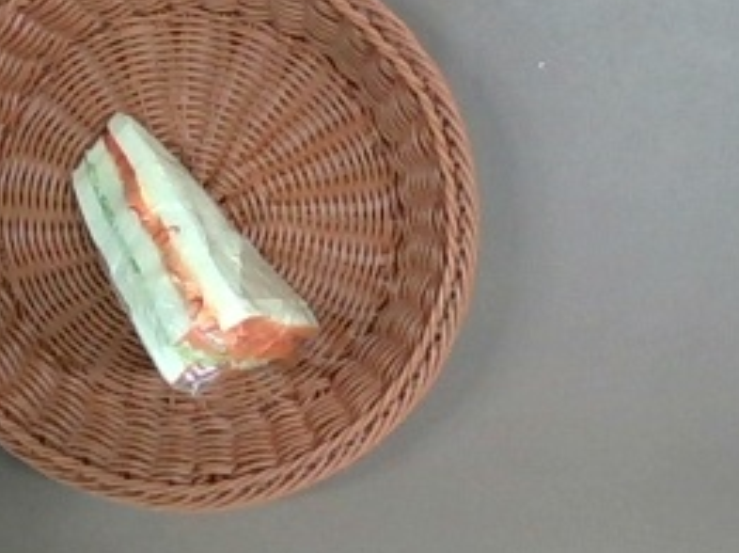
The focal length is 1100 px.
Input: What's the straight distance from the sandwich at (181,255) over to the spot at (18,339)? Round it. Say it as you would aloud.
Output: fourteen centimetres
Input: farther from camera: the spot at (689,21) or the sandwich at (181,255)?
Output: the spot at (689,21)
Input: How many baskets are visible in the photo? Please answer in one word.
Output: One
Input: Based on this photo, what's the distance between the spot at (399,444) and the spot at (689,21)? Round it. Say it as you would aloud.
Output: twenty-eight centimetres
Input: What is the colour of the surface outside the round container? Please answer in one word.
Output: Grey
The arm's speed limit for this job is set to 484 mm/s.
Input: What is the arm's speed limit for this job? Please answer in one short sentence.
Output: The arm's speed limit is 484 mm/s.
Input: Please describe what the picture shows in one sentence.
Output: The picture shows a wrapped sandwich lying in a round brown wicker basket on a plain grey surface.
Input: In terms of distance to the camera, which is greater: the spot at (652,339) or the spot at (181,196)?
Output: the spot at (652,339)
